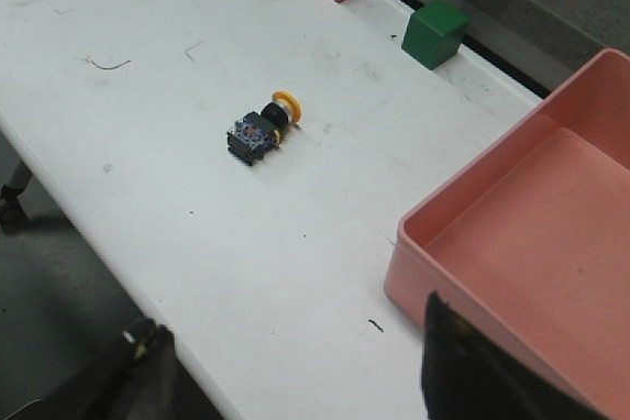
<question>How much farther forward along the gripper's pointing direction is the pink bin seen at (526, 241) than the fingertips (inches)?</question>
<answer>14.1</answer>
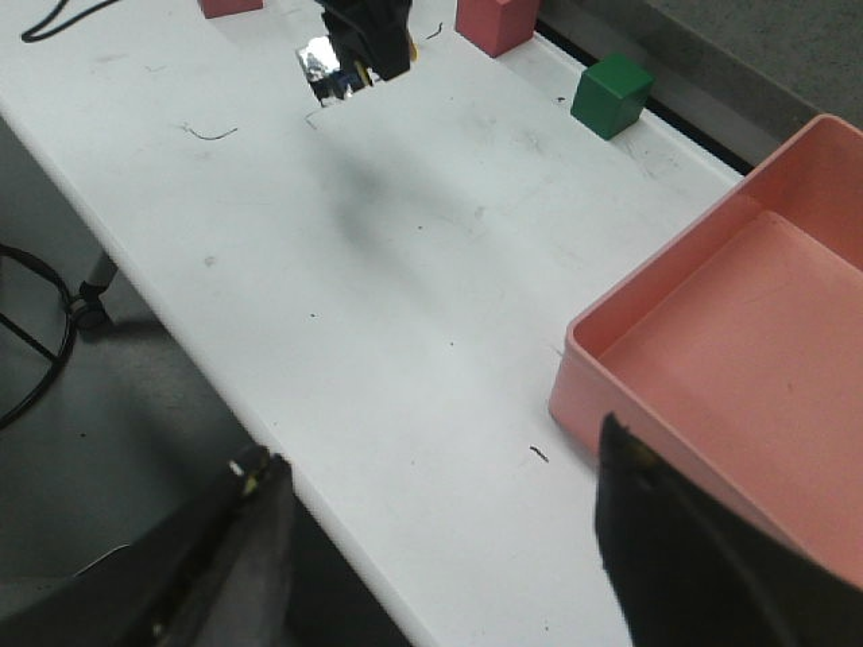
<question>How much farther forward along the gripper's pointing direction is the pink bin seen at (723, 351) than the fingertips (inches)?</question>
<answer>14.2</answer>
